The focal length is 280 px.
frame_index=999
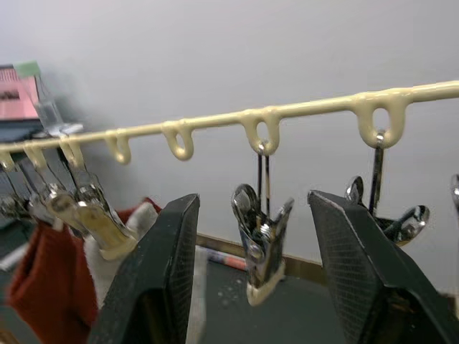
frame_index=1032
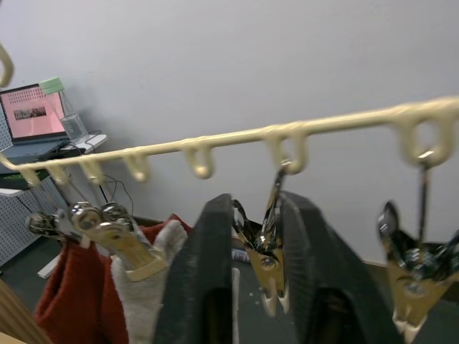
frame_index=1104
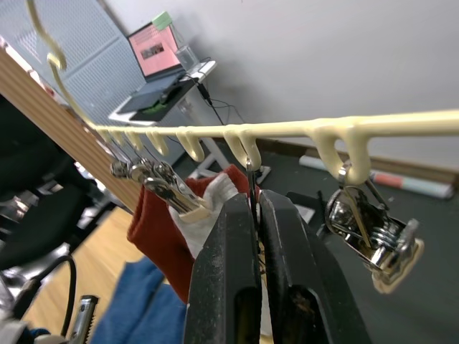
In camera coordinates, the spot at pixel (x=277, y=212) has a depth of 8.0 centimeters.
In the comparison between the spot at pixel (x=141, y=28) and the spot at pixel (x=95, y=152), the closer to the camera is the spot at pixel (x=95, y=152).
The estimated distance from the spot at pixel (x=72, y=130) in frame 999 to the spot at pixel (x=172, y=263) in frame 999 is 104.5 centimeters.
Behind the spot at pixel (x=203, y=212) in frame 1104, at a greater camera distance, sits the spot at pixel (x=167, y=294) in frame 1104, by 21.4 centimeters.
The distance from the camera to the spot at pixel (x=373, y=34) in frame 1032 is 63.9 centimeters.
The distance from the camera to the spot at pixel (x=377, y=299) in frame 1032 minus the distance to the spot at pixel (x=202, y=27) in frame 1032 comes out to -72.5 centimeters.
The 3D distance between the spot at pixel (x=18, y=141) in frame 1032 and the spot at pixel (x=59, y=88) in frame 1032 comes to 32.9 centimeters.
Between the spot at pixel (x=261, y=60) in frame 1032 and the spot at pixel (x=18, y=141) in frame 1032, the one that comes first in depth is the spot at pixel (x=261, y=60) in frame 1032.
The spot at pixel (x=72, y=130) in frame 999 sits 95.6 centimeters from the camera.
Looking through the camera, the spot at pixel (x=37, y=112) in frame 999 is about 98.2 centimeters away.
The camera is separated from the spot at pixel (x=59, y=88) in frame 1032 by 100.3 centimeters.
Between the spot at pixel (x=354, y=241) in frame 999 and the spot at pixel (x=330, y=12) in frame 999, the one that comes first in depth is the spot at pixel (x=354, y=241) in frame 999.
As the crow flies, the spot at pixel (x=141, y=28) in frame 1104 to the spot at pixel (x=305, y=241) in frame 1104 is 137.4 centimeters.
